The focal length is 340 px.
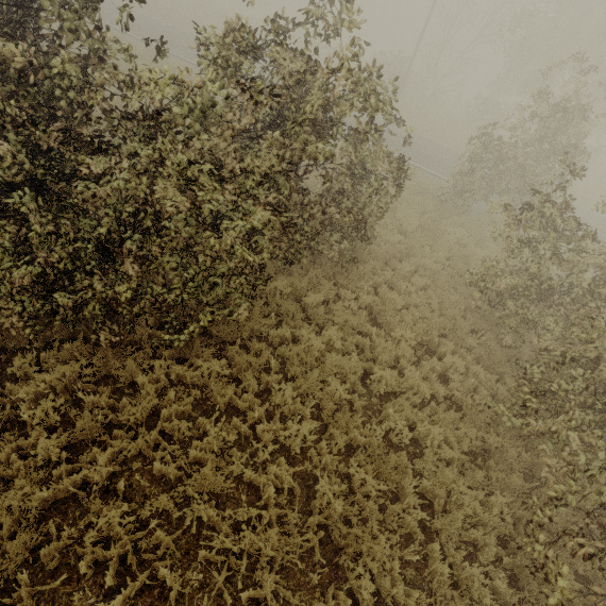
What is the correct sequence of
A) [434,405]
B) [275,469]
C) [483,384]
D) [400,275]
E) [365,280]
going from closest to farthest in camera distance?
[275,469] < [434,405] < [483,384] < [365,280] < [400,275]

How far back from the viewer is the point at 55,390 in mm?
5633

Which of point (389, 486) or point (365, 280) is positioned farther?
point (365, 280)

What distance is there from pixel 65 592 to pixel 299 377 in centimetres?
416

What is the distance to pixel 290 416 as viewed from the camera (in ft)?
20.5

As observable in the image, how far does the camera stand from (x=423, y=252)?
11.5 m

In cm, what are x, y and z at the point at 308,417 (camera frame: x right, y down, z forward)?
(12, 205, 609)

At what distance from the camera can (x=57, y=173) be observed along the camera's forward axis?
5.29 m

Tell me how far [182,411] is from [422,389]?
4.73m

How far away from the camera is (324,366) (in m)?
6.78

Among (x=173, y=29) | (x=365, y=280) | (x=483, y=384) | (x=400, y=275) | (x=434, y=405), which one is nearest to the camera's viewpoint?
(x=434, y=405)

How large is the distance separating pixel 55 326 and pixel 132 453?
2.61 meters

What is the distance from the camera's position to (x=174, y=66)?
19662mm

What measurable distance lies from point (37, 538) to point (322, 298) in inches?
240

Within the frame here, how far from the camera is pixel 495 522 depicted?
536cm

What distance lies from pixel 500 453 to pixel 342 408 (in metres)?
3.15

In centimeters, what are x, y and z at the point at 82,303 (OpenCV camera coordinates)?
(-337, 1, 537)

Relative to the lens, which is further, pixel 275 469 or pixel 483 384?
pixel 483 384

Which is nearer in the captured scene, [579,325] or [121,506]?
[121,506]

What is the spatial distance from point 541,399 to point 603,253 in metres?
3.84

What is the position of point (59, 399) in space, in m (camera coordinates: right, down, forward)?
(-3.80, 1.51, 5.47)

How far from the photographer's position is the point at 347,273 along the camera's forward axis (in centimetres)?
904

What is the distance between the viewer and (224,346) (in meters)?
7.06
